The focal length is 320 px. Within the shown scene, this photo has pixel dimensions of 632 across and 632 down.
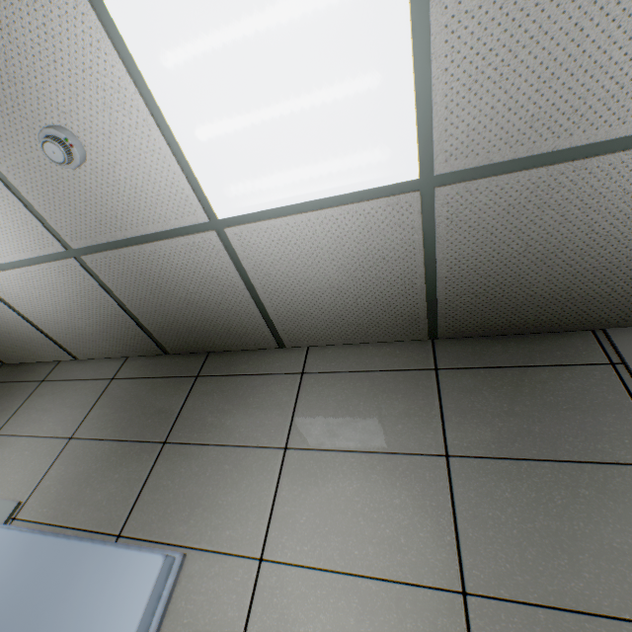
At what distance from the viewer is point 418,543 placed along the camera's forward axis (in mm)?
1271

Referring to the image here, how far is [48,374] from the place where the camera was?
283 centimetres

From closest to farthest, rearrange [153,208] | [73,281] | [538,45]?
[538,45], [153,208], [73,281]

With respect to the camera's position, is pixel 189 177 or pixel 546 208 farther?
pixel 189 177

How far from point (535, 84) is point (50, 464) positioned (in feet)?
10.5

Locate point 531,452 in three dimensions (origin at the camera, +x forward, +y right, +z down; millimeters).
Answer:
(1386, 946, 600)

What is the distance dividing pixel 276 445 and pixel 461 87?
1.78 m

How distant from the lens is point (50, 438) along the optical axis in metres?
2.25

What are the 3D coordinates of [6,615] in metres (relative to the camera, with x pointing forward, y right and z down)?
(1.35, -1.32, 1.28)

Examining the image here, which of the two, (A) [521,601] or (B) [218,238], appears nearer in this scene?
(A) [521,601]

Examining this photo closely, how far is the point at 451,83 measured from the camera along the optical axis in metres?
1.05

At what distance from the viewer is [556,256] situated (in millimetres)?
1424

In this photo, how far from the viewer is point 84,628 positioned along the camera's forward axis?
3.95 feet

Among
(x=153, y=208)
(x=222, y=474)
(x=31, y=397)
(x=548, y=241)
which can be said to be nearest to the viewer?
(x=548, y=241)

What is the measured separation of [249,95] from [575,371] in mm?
1934

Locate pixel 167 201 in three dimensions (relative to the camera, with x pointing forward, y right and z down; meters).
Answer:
(1.54, -0.72, -0.55)

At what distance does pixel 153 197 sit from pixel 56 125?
0.44 meters

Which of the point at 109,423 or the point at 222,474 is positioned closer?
the point at 222,474

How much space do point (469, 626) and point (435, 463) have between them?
54cm

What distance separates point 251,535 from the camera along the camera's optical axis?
57.4 inches

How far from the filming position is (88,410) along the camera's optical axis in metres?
2.36

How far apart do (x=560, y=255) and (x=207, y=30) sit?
64.8 inches

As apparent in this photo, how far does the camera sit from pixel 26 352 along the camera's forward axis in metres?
2.89
